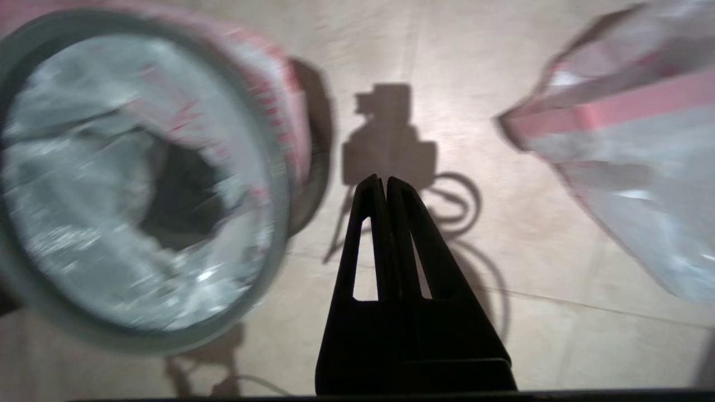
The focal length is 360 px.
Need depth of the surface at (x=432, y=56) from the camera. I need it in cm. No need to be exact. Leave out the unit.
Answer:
47
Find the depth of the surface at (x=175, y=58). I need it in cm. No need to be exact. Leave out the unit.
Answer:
26
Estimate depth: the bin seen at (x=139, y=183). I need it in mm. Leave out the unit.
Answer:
313
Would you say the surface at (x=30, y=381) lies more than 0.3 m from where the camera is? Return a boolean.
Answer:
true
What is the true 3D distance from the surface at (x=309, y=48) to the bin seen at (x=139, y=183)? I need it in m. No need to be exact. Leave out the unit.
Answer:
0.29
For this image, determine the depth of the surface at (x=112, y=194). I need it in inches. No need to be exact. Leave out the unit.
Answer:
12
